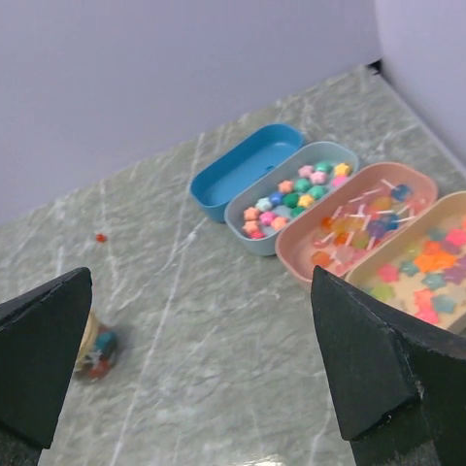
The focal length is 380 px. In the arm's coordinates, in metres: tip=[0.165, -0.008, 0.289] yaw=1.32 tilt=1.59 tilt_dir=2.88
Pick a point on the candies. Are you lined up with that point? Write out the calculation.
Candies: pixel (100, 351)
Spot straight below the gripper: (339, 440)
Error right in the image ≈ -0.273 m
Error up in the image ≈ 0.120 m
Image right, in the arm's axes = (cos(yaw), sin(yaw)) = (cos(1.32), sin(1.32)) = (0.248, 0.969)
Image up, in the arm's axes = (-sin(yaw), cos(yaw)) = (-0.969, 0.248)
Move = error right × image right + error up × image up = -0.273 × (0.248, 0.969) + 0.120 × (-0.969, 0.248) = (-0.184, -0.235) m
New position = tip + move = (0.165, -0.008) + (-0.184, -0.235) = (-0.019, -0.243) m
Distance to move = √((-0.184)² + (-0.235)²) = 0.298 m
Lined up (within 0.02 m)? 0.298 ≥ 0.02, so no
